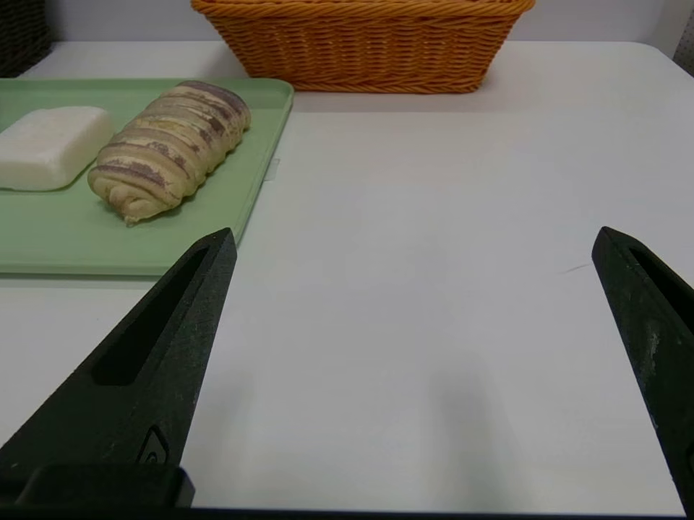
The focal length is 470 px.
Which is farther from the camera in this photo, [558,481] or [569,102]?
[569,102]

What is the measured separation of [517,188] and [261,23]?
0.26 m

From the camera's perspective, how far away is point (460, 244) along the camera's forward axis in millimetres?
284

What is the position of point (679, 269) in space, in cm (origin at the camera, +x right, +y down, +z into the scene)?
(19.2, 0.6, 26.0)

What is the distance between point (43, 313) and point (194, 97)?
0.600ft

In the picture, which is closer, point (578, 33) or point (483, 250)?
point (483, 250)

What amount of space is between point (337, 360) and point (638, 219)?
0.22 meters

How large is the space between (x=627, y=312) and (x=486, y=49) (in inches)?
14.38

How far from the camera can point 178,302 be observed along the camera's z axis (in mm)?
94

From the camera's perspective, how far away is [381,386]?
0.21m

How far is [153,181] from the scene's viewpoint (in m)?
0.29

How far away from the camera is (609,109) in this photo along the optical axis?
413 millimetres

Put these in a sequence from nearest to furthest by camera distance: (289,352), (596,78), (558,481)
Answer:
(558,481), (289,352), (596,78)

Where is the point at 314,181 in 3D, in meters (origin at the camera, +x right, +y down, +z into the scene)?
(-0.023, -0.057, 0.342)

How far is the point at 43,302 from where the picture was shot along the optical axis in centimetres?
26.4

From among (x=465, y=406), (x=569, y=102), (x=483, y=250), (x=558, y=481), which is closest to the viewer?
(x=558, y=481)

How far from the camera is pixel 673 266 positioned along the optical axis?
0.26 metres

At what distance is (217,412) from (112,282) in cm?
11.3

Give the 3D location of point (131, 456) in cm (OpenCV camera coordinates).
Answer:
(-3.1, 2.9, 6.9)

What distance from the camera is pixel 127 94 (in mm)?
464

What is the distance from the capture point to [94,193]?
33.7 cm

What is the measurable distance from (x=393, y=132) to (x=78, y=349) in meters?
0.28

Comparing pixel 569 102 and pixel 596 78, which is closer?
pixel 569 102
